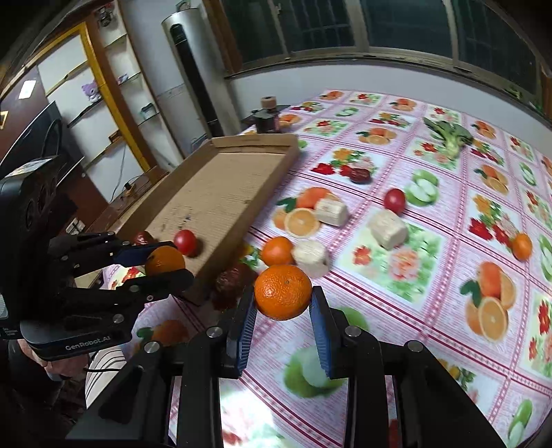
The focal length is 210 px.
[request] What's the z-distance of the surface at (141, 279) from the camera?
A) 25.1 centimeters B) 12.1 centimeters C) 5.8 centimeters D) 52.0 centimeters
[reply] B)
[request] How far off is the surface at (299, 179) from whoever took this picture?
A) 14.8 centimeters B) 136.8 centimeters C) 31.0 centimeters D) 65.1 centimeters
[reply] C)
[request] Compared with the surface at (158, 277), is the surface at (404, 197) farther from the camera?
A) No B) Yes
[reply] B)
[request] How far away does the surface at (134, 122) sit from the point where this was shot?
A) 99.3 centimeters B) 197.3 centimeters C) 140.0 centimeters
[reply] C)
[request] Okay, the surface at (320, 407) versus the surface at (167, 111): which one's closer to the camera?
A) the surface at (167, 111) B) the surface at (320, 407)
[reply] B)
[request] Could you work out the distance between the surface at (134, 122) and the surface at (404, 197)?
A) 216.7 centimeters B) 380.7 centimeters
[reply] A)
